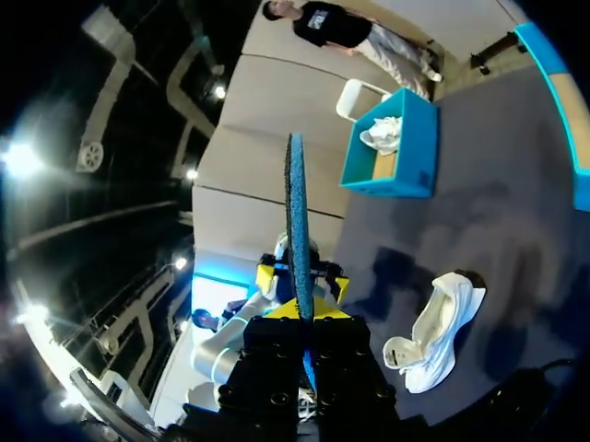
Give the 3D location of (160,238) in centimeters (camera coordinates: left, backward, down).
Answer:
(405.5, -423.6, 34.2)

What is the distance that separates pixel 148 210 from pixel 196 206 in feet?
11.36

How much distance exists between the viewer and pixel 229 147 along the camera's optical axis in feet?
5.37

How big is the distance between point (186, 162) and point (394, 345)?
19.220 ft

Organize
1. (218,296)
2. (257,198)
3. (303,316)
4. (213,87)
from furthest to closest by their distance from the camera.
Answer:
(213,87), (218,296), (257,198), (303,316)

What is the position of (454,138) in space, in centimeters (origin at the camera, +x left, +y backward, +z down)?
(-39.3, -36.7, -23.5)

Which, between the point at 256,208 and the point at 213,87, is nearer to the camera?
the point at 256,208

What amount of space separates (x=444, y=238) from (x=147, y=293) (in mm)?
5923

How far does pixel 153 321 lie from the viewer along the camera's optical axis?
3708 mm

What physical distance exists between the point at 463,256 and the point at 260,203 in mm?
1568

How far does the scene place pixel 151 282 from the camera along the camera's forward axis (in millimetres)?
3866

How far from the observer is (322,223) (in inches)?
71.85

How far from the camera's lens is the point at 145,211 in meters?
3.47

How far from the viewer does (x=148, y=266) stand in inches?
148.02

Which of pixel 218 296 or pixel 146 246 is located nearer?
pixel 218 296

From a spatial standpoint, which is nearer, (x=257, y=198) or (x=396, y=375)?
(x=396, y=375)

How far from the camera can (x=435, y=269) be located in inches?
15.43

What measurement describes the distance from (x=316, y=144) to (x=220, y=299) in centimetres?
197.7

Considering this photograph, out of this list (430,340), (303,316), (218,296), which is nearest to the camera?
(303,316)

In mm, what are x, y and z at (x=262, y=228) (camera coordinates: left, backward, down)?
(437, -1833, 22)

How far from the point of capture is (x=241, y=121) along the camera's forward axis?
5.442 ft

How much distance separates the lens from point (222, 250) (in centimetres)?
198.1

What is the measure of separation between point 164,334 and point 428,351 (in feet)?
22.27
